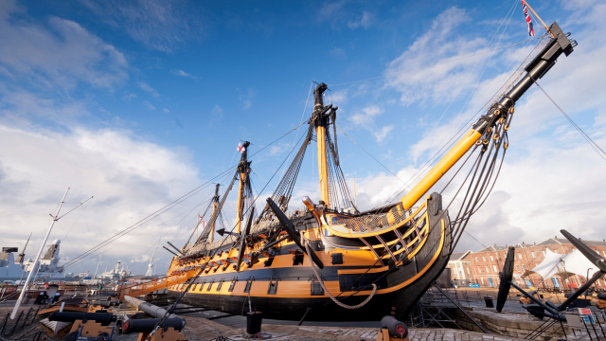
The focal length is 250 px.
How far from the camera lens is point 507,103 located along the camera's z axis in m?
10.6

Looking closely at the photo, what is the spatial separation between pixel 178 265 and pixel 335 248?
29.8m

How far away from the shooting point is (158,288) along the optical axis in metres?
23.5

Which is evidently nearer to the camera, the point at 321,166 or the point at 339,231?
the point at 339,231

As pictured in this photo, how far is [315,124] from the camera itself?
784 inches

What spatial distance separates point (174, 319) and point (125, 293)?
25228mm

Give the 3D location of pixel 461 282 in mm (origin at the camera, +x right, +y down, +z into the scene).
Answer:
(35264, 24948, 55250)

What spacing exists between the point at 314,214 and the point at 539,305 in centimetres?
1133

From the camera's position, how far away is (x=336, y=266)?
12.6m

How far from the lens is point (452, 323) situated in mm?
16094

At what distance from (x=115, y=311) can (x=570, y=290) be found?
148 feet

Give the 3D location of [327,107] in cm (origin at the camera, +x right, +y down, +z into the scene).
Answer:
(191, -497, 1962)

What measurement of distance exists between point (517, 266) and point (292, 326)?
58.7 meters

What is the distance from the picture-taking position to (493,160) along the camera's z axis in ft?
32.6

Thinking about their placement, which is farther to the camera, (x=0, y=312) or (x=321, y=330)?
(x=0, y=312)

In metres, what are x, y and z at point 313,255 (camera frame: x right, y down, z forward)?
(0.54, 4.23, 12.40)

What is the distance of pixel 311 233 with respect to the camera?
1445 centimetres

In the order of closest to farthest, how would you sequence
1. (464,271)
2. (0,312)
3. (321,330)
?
(321,330) < (0,312) < (464,271)

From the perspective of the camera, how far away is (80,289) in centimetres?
3988

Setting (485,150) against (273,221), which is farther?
(273,221)

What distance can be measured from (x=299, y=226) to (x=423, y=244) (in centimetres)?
724

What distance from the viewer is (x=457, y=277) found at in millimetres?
63156

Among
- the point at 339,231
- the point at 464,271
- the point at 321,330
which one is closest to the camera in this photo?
the point at 321,330
